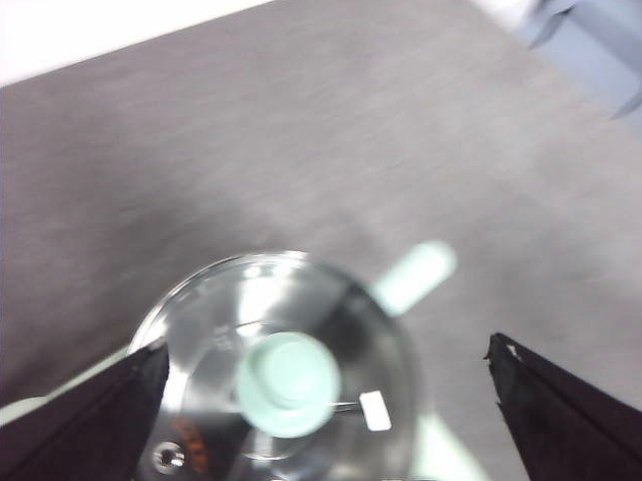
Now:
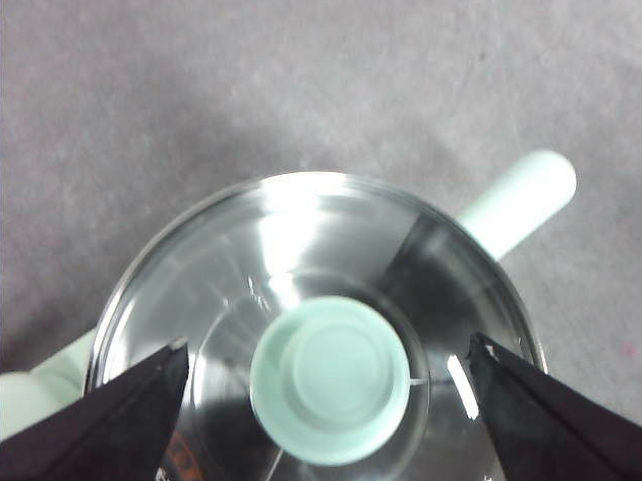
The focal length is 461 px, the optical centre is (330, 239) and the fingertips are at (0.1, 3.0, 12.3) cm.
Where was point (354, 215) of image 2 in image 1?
[303, 283]
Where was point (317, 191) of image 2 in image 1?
[280, 264]
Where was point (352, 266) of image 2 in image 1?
[299, 320]
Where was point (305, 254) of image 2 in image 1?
[269, 309]
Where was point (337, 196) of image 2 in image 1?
[292, 269]
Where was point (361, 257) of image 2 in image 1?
[306, 314]
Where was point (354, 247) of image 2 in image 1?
[302, 306]
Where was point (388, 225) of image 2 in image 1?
[326, 292]
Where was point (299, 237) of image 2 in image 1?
[266, 297]
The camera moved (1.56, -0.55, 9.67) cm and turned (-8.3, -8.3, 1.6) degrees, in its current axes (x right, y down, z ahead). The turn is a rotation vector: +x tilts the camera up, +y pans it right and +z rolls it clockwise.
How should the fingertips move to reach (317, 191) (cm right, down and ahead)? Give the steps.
Match in image 1: (280, 264)
Lens distortion: small
With the camera's turn undone = (280, 264) rotated by (8.3, 8.3, -1.6) degrees = (347, 197)
Shift in x = 347 − 317 = 30 px
Pixels from centre = 347 − 330 = 17 px
Depth = (focal length × move right − pixels from centre × move ahead) ÷ shift = (461 × 1.56 − 17 × 9.67) ÷ 30 = (719.16 − 164.39) ÷ 30 = 554.77 ÷ 30 = 18.5 cm
Right of the camera = (x − centre x) × depth ÷ focal length = (317 − 330) × 18.5 ÷ 461 = -0.5 cm
Down from the camera = (y − centre y) × depth ÷ focal length = (191 − 239) × 18.5 ÷ 461 = -1.9 cm
Offset = (right, down, depth) − fingertips = (-0.5, -1.9, 18.5) − (0.1, 3.0, 12.3) = (-0.6, -4.9, 6.2) cm
Between the fingers? no
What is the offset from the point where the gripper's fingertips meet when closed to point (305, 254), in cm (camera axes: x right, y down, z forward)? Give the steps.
Match in image 1: (269, 309)
Lens distortion: small
With the camera's turn undone = (269, 309) rotated by (8.3, 8.3, -1.6) degrees = (338, 242)
Shift in x = 338 − 305 = 33 px
Pixels from centre = 338 − 330 = 8 px
Depth = (focal length × move right − pixels from centre × move ahead) ÷ shift = (461 × 1.56 − 8 × 9.67) ÷ 33 = (719.16 − 77.36) ÷ 33 = 641.8 ÷ 33 = 19.4 cm
Right of the camera = (x − centre x) × depth ÷ focal length = (305 − 330) × 19.4 ÷ 461 = -1.1 cm
Down from the camera = (y − centre y) × depth ÷ focal length = (254 − 239) × 19.4 ÷ 461 = 0.6 cm
Offset = (right, down, depth) − fingertips = (-1.1, 0.6, 19.4) − (0.1, 3.0, 12.3) = (-1.2, -2.4, 7.1) cm
Between the fingers? no
